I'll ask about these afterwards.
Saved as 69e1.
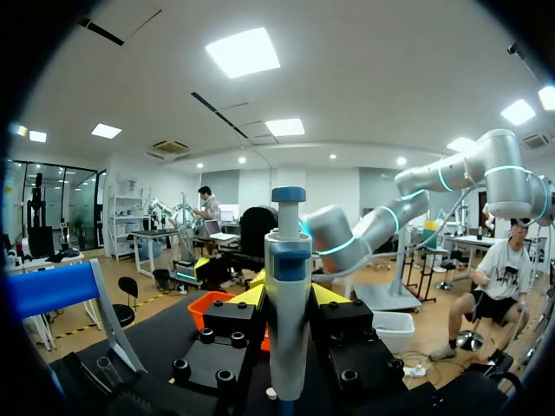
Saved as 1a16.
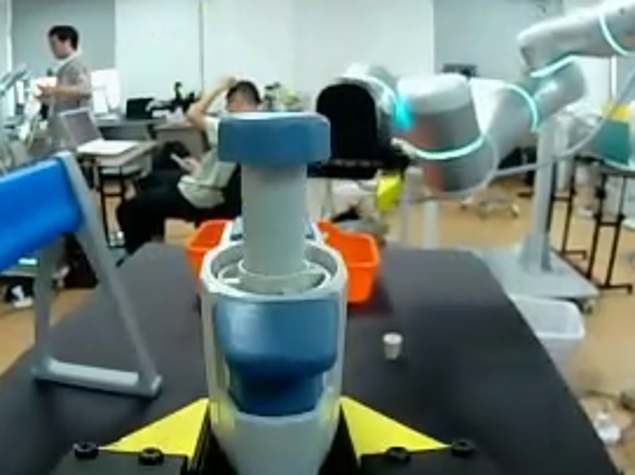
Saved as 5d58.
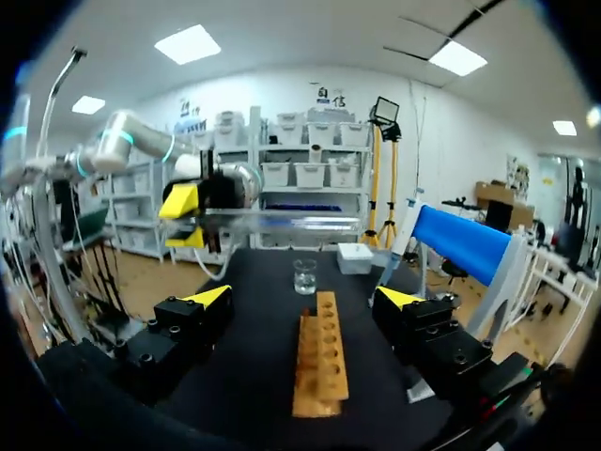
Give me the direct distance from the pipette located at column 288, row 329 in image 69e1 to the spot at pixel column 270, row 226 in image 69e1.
Roughly 0.220 metres.

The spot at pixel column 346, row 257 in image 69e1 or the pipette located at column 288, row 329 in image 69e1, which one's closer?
I'd say the pipette located at column 288, row 329 in image 69e1.

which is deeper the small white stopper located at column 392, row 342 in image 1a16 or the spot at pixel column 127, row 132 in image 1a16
The spot at pixel column 127, row 132 in image 1a16 is further.

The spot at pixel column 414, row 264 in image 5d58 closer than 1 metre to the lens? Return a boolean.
False

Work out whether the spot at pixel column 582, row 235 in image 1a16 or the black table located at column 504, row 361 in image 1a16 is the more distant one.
The spot at pixel column 582, row 235 in image 1a16 is the more distant one.

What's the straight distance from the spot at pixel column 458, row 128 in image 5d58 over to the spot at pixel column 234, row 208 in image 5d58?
3.423 metres

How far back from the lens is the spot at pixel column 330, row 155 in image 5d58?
I'd say 1.972 metres.

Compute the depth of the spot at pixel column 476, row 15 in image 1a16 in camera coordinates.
Approximately 5.154 metres.

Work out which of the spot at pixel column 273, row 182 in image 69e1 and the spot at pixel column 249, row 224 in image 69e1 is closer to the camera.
The spot at pixel column 249, row 224 in image 69e1 sits closer.

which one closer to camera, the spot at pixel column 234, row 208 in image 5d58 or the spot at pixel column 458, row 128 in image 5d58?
Looks like the spot at pixel column 234, row 208 in image 5d58.

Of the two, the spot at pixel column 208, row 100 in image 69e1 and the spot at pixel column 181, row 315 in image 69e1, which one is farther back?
The more distant is the spot at pixel column 208, row 100 in image 69e1.

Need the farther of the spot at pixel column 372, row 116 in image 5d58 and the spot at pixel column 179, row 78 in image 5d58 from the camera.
It would be the spot at pixel column 179, row 78 in image 5d58.

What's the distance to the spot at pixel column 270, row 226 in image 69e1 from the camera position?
Close to 0.302 metres.

